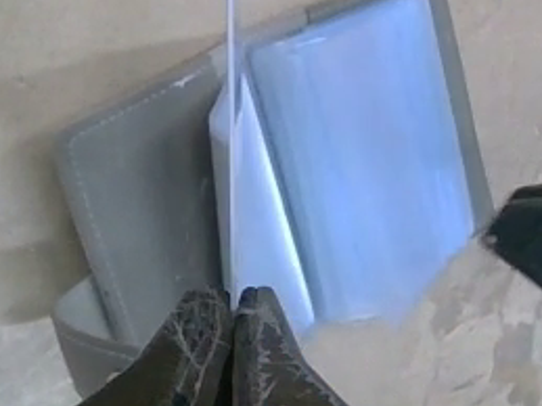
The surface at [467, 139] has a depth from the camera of 0.329 m.
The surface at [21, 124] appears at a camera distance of 0.239 m.
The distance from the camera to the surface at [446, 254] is 0.320 m.
